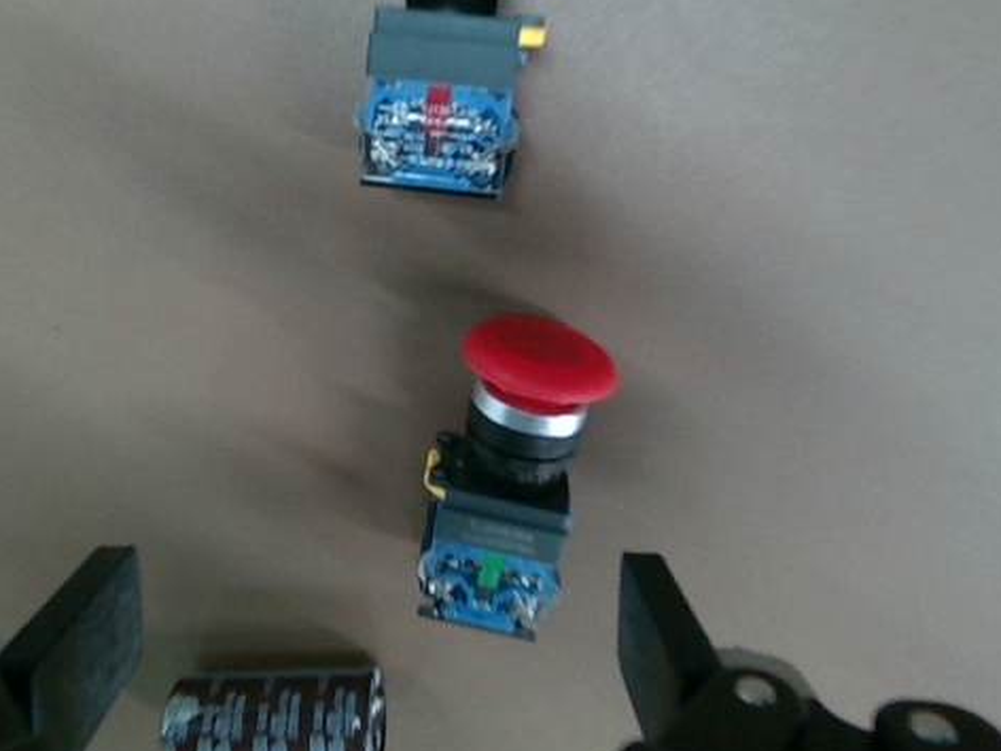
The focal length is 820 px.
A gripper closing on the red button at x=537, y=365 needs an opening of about 0.035 metres.
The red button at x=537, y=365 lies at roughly 0.192 metres from the camera.
